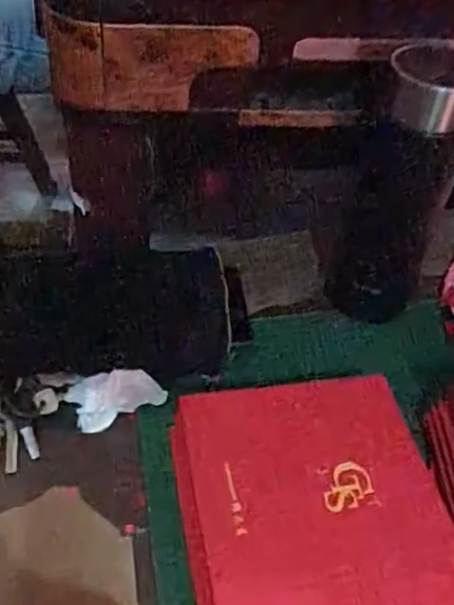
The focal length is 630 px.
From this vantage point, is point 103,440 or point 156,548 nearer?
point 156,548

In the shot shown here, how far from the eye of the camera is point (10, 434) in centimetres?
42.7

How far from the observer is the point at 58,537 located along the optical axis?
0.398 metres

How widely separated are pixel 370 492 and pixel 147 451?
0.142 metres

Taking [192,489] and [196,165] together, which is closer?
[192,489]

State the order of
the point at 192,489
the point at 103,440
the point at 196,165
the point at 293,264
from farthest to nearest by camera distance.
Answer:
the point at 293,264
the point at 196,165
the point at 103,440
the point at 192,489

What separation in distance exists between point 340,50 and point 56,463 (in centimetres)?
33.0

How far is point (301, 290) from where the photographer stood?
57.5cm

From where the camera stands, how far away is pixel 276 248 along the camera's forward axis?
552 millimetres

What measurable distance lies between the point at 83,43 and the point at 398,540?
13.78 inches

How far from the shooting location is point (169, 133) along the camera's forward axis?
0.456 m

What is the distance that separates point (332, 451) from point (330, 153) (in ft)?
0.707

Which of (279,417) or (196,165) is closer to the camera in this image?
(279,417)

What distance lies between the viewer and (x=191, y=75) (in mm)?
404

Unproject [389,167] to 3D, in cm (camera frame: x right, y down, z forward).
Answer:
(12.2, -10.4, 48.4)

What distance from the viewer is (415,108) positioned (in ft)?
1.450

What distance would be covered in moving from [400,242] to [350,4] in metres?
0.215

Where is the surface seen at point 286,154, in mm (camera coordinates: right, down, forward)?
(45, -113, 476)

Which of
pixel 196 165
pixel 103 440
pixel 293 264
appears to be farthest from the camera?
pixel 293 264

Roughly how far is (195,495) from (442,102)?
10.89 inches

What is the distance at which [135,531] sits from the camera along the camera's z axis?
40.2cm

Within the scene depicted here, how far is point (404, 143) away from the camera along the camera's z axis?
0.466 m

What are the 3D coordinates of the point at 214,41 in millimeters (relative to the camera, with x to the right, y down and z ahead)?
(-7, -163, 376)
